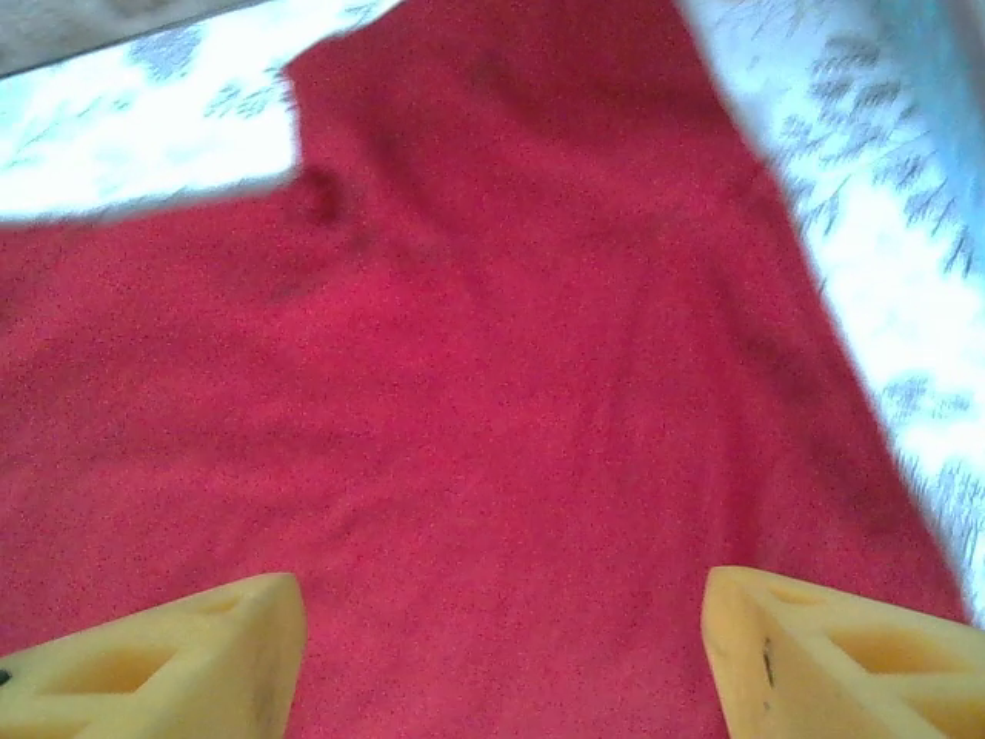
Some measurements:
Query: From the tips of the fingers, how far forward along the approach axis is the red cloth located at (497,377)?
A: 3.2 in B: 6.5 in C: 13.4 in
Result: B
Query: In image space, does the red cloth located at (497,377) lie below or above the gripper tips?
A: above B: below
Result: A
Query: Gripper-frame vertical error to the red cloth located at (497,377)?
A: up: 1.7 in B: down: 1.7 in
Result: B
